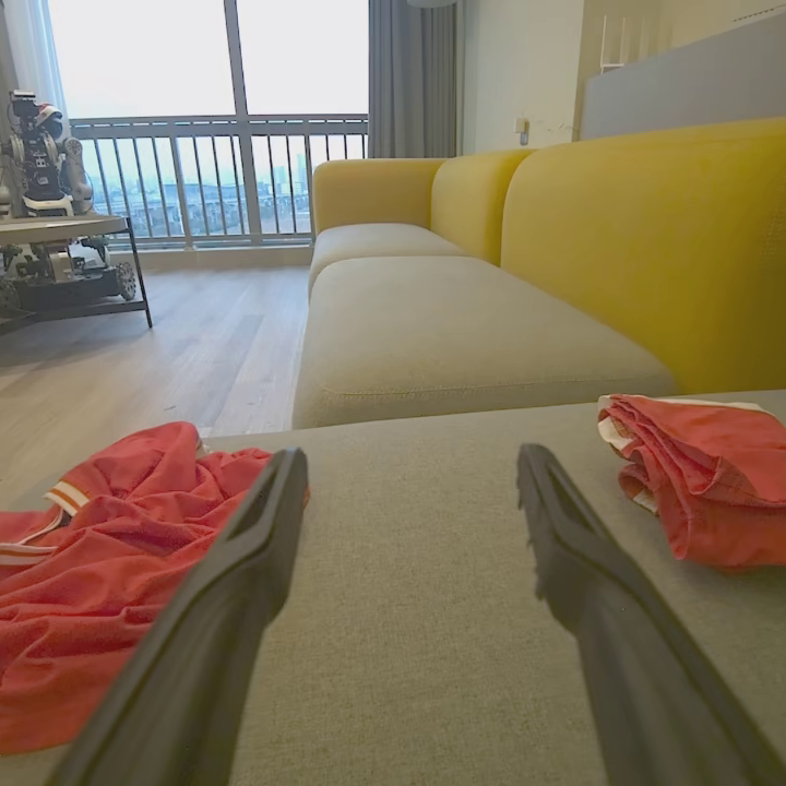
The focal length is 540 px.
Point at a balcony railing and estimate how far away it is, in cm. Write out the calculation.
Pixel: (202, 176)
Edge pixels: (218, 115), (219, 244)
Size in pixels = √((219 − 218)² + (244 − 115)²) = 129 px
Real size ≈ 86.0 cm
Distance from the camera = focal length × real size / size in pixels = 540 × 86.0 / 129 = 360.0 cm
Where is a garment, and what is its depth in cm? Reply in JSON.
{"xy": [51, 580], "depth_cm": 26.6}
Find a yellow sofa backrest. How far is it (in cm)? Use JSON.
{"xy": [740, 238], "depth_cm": 71.7}
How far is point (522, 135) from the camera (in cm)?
232.9
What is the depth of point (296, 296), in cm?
292.5
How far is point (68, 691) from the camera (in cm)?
23.7
